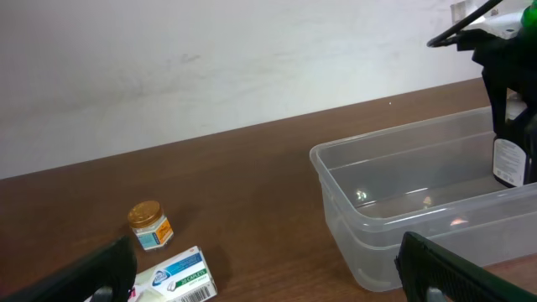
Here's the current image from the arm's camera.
**To centre the container at (407, 179) by extending the frame, which side should I extend, left or right?
1: right 2: left**
1

**If you covered the right half of this photo with your hand, would most of the container at (407, 179) still be visible?
1: no 2: yes**
1

